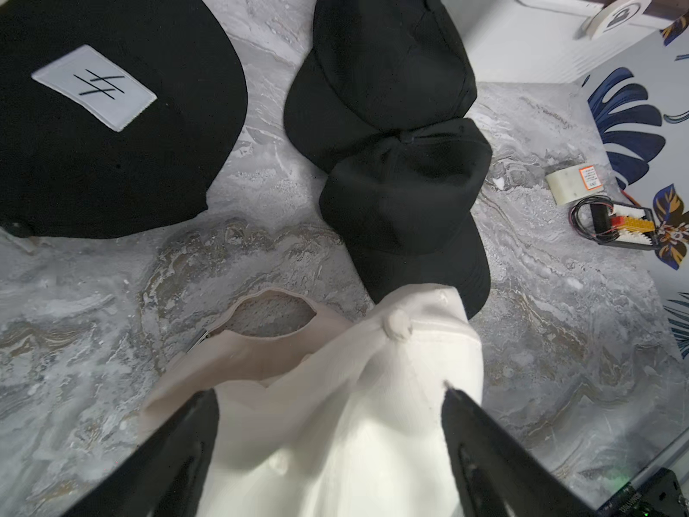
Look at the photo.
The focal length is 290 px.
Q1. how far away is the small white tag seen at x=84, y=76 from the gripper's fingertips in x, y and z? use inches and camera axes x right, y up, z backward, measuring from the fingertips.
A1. (-6.2, 5.9, -3.5)

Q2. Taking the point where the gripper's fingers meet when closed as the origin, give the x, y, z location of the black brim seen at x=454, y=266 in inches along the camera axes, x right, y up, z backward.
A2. (5.5, 1.1, -9.3)

